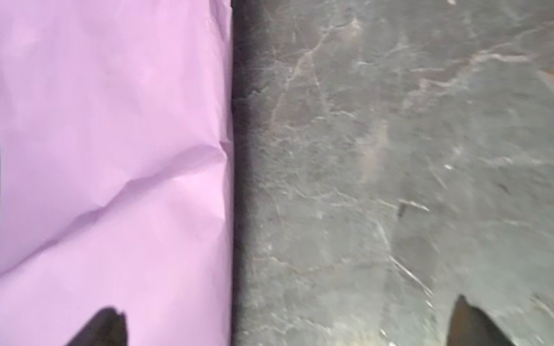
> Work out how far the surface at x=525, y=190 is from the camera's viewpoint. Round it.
approximately 6 in
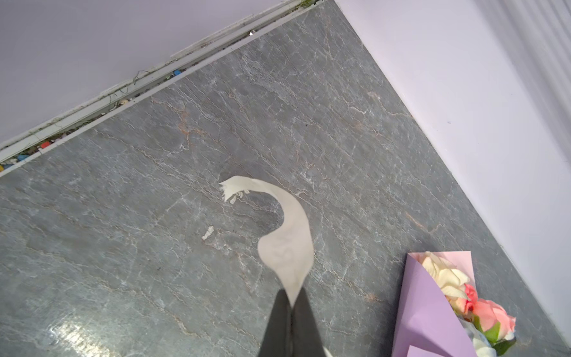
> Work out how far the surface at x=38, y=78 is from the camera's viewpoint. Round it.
approximately 8 in
